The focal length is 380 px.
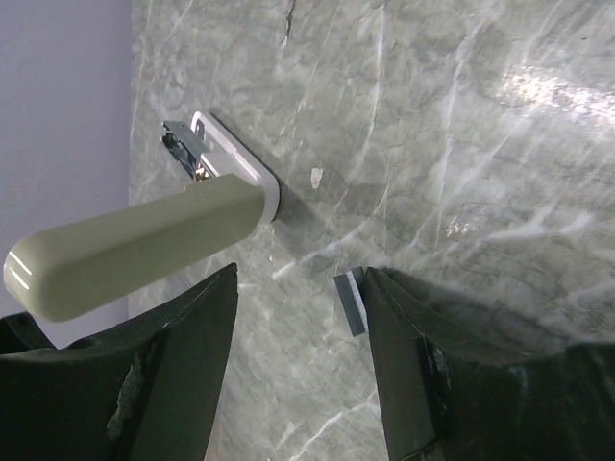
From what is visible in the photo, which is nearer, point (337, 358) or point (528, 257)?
point (528, 257)

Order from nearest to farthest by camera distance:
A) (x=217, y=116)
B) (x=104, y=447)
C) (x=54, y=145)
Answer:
(x=104, y=447) < (x=217, y=116) < (x=54, y=145)

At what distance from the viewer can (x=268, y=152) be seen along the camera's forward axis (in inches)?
7.97

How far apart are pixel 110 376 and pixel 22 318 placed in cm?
31.2

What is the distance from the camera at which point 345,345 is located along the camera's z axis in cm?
17.0

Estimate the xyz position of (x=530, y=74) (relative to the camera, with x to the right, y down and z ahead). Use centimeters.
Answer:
(5.7, -4.1, 9.9)

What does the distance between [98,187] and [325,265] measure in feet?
1.348

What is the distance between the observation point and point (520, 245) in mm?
106

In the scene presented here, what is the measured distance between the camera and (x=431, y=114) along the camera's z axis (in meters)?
0.123

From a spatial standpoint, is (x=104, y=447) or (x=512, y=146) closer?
(x=104, y=447)

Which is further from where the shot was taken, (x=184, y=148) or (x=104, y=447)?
(x=184, y=148)

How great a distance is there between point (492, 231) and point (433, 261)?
0.024 meters

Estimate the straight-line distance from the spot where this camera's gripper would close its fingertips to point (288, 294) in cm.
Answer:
5.7

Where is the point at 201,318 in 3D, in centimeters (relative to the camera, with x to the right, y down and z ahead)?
(-3.0, 2.4, 10.1)

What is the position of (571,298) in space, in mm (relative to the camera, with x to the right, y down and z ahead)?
(67, 18, 97)

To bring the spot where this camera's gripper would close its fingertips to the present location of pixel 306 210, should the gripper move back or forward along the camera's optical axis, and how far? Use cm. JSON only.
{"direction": "forward", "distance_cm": 3.3}

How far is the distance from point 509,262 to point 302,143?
106mm

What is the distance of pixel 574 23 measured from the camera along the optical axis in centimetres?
9.0

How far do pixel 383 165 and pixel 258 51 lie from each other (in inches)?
4.19

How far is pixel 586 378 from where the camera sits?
33 mm

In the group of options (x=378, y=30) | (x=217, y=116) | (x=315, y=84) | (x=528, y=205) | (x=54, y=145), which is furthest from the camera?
(x=54, y=145)

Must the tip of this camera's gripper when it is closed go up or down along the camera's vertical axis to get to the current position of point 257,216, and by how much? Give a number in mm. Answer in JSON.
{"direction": "up", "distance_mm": 24}

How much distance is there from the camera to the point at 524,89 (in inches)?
3.96

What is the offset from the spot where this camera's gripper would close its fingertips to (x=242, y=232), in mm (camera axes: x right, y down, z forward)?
(-29, -16, 34)

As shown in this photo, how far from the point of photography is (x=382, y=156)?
0.463 ft

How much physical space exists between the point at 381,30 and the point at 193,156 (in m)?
0.123

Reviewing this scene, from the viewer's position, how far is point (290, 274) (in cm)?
19.9
